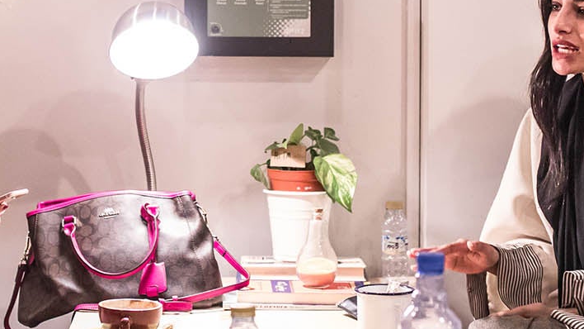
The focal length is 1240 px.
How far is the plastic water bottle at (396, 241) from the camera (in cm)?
313.7
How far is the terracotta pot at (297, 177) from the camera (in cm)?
318.0
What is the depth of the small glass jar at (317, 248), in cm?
298.2
